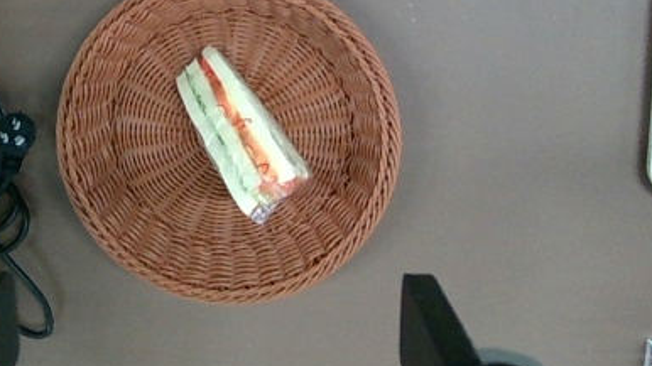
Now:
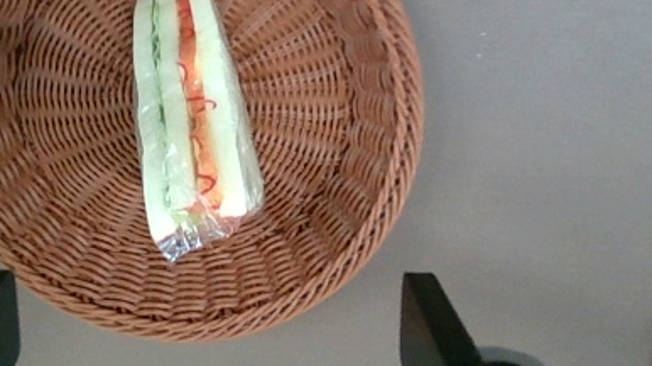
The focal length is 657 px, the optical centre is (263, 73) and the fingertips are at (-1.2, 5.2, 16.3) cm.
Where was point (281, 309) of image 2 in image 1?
[352, 241]
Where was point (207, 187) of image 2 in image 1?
[265, 170]
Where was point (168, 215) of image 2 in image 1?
[249, 196]
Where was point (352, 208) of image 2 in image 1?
[371, 154]
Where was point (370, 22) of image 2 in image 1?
[327, 29]
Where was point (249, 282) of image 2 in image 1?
[325, 234]
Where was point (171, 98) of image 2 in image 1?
[222, 127]
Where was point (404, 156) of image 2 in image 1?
[386, 105]
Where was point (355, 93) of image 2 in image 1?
[342, 79]
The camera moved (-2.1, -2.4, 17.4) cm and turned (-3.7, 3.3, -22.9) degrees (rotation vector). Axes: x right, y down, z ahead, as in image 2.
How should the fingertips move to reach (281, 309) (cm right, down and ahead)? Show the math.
Same point in image 1: (352, 241)
Lens distortion: small
Corrected for the turn = (352, 241) rotated by (3.7, -3.3, 22.9) degrees = (251, 211)
Disparity in y = 211 - 309 = -98 px
Pixels from centre = 211 - 73 = 138 px
Depth = (focal length * move down - pixels from centre * move ahead) / disparity = (657 * (-2.4) - 138 * 17.4) / (-98) = (-1576.8 - 2401.2) / (-98) = -3978 / (-98) = 40.6 cm
Right of the camera = (x - centre x) * depth / focal length = (281 - 263) * 40.6 / 657 = 1.1 cm
Down from the camera = (y - centre y) * depth / focal length = (309 - 73) * 40.6 / 657 = 14.6 cm
From the fingertips = (right, down, depth) - fingertips = (1.1, 14.6, 40.6) - (-1.2, 5.2, 16.3) = (2.3, 9.4, 24.3) cm
If I closed now, would that point be between the fingertips? no
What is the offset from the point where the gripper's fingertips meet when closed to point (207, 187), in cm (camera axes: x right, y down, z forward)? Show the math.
Same point in image 1: (265, 170)
Lens distortion: small
Corrected for the turn = (265, 170) rotated by (3.7, -3.3, 22.9) degrees = (199, 114)
Disparity in y = 114 - 187 = -73 px
Pixels from centre = 114 - 73 = 41 px
Depth = (focal length * move down - pixels from centre * move ahead) / disparity = (657 * (-2.4) - 41 * 17.4) / (-73) = (-1576.8 - 713.4) / (-73) = -2290.2 / (-73) = 31.4 cm
Right of the camera = (x - centre x) * depth / focal length = (207 - 263) * 31.4 / 657 = -2.7 cm
Down from the camera = (y - centre y) * depth / focal length = (187 - 73) * 31.4 / 657 = 5.4 cm
From the fingertips = (right, down, depth) - fingertips = (-2.7, 5.4, 31.4) - (-1.2, 5.2, 16.3) = (-1.5, 0.2, 15.1) cm
If I closed now, would that point be between the fingertips? no
